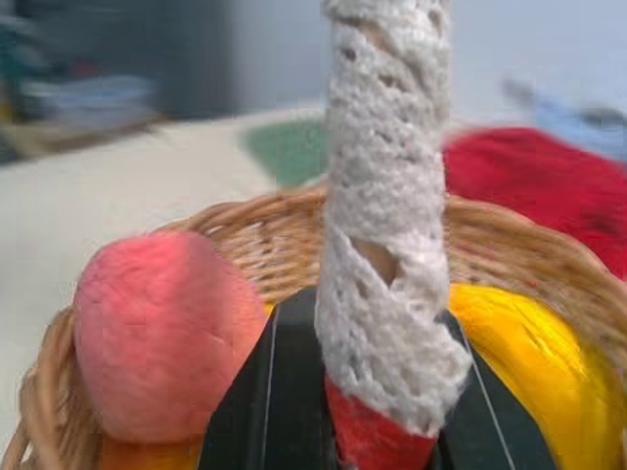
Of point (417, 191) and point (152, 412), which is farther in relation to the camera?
point (152, 412)

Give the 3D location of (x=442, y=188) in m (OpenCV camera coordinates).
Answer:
(0.014, -0.005, 0.061)

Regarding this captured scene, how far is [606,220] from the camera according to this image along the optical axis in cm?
43.7

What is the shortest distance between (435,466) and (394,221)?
0.027 m

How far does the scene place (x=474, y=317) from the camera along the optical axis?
7.18 inches

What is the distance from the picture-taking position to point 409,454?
5.7 centimetres

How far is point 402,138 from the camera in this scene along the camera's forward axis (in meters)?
0.058

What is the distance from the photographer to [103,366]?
0.505 feet

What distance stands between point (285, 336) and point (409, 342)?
21mm

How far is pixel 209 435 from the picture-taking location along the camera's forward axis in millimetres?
59

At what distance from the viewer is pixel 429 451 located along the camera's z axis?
0.058 m

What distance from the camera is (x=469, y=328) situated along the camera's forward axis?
0.593 feet

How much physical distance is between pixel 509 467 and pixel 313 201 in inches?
8.41

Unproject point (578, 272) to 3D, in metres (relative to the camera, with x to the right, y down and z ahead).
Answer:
(0.103, 0.015, 0.206)

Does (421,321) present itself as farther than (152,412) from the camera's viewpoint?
No

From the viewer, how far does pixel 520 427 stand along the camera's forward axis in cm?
6.2

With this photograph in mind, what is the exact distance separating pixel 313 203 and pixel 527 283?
105 mm

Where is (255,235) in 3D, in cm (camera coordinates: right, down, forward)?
(-3.0, 0.0, 27.2)

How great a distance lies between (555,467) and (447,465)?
13mm
